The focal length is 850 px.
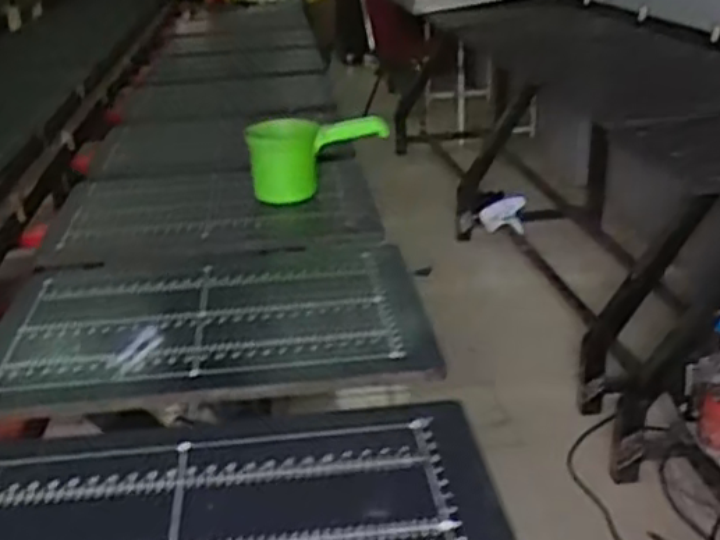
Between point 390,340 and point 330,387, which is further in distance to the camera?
point 390,340

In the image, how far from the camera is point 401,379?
104.8 cm

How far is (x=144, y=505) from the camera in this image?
85.1 cm

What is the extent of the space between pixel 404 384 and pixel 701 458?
1.392m

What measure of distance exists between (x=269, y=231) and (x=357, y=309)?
423 millimetres

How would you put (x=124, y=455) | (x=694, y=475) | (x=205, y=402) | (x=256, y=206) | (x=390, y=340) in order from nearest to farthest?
1. (x=124, y=455)
2. (x=205, y=402)
3. (x=390, y=340)
4. (x=256, y=206)
5. (x=694, y=475)

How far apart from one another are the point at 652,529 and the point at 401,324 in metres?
1.257

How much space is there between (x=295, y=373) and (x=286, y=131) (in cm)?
68.7

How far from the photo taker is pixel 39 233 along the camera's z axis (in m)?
1.629

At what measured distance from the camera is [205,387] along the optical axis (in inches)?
41.64

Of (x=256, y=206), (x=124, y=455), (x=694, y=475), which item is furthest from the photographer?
(x=694, y=475)

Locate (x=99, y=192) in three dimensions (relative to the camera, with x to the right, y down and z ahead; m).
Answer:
(-0.553, -0.164, 1.774)

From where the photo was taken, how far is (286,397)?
100.9 cm

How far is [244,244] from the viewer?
1.520 meters

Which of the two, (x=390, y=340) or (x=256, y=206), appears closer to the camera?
(x=390, y=340)

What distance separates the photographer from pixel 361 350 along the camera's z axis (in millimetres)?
1118

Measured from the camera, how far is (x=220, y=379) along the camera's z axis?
1075 millimetres

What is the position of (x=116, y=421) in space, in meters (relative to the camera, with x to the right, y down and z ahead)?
(-0.288, 0.179, 0.989)

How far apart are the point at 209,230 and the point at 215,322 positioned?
39.6cm

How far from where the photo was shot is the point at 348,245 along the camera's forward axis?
1.506 m

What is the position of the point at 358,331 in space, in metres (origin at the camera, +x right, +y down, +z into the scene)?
(-0.002, 0.084, 1.153)

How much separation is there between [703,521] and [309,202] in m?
1.265
